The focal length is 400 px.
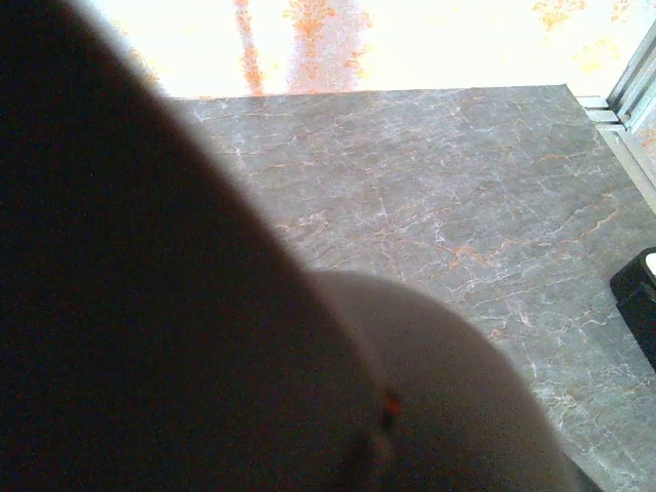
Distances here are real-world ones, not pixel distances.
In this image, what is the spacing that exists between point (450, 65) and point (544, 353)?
0.36 m

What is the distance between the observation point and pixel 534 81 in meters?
0.52

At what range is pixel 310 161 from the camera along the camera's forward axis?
0.45 metres

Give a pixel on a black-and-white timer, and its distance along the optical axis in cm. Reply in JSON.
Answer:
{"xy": [641, 298], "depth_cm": 31.5}

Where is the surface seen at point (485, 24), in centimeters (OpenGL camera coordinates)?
(17.8, 25.4, -46.2)

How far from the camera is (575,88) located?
0.53m

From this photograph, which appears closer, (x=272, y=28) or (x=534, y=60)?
(x=272, y=28)

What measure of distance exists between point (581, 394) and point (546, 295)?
0.272 ft

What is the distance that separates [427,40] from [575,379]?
0.39 metres

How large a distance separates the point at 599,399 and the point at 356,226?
0.789 ft

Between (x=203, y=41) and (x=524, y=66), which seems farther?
(x=524, y=66)

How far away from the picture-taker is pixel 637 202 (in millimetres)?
406

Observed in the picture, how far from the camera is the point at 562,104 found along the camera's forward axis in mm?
503

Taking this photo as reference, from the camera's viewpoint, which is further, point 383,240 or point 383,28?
point 383,28

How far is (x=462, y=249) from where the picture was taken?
0.38m

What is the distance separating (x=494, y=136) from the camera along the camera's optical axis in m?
0.47

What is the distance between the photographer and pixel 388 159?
0.45m

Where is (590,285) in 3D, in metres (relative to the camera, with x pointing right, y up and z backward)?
(0.228, -0.038, -0.350)
